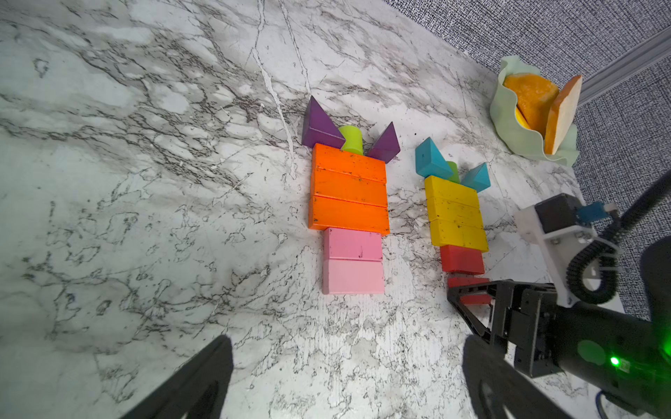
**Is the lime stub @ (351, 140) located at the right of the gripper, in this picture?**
Yes.

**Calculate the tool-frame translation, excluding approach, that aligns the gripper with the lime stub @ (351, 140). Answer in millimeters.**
Shift 11 mm right and 37 mm up.

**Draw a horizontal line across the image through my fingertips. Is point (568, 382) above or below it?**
In the image, point (568, 382) is below the fingertips.

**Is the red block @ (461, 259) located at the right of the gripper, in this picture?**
Yes.

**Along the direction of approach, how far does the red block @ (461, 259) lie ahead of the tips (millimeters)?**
172 mm ahead.

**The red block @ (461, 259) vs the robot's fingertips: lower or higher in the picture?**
The red block @ (461, 259) is higher in the picture.

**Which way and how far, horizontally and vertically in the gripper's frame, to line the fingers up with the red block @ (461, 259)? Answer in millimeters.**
It's 147 mm right and 90 mm down.

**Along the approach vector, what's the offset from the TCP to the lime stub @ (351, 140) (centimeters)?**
21.4 cm in the pointing direction.

